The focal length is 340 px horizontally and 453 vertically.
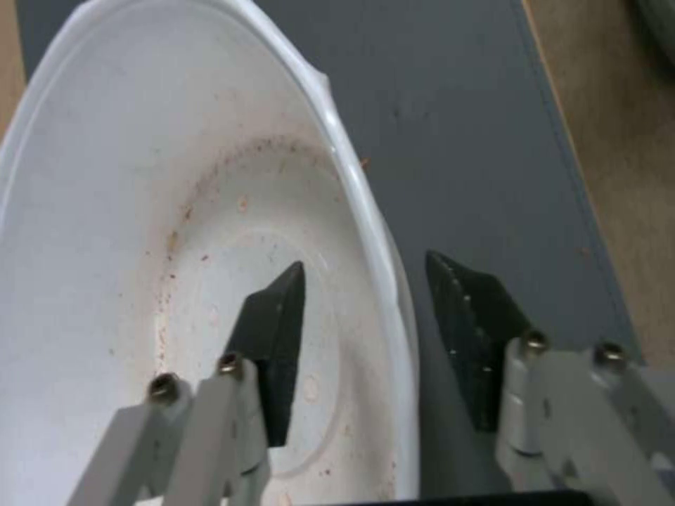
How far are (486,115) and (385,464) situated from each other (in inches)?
5.12

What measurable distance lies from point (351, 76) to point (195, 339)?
0.150 meters

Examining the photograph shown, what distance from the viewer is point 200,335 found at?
215 millimetres

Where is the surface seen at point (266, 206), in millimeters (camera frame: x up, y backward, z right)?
(21, -195, -40)

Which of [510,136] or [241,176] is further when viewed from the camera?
[241,176]

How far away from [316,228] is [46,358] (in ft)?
0.549

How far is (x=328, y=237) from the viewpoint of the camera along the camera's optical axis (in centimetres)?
18.2

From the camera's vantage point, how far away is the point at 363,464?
0.175 metres

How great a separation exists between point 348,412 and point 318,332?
1.39 inches

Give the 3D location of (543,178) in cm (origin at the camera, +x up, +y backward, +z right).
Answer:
(2.5, -14.4, 8.6)

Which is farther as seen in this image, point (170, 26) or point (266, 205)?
point (266, 205)

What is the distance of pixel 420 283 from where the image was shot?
0.165m

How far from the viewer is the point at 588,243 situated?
138 mm

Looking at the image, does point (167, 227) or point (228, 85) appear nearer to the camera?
point (228, 85)

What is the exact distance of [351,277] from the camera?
0.580 ft

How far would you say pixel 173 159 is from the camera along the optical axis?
0.203 meters

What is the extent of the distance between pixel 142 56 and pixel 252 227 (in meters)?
0.082

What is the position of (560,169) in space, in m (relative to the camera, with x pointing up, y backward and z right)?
(0.027, -0.142, 0.092)

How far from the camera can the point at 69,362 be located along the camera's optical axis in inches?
8.10

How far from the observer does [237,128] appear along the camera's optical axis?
18.9 centimetres

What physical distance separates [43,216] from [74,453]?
105 millimetres
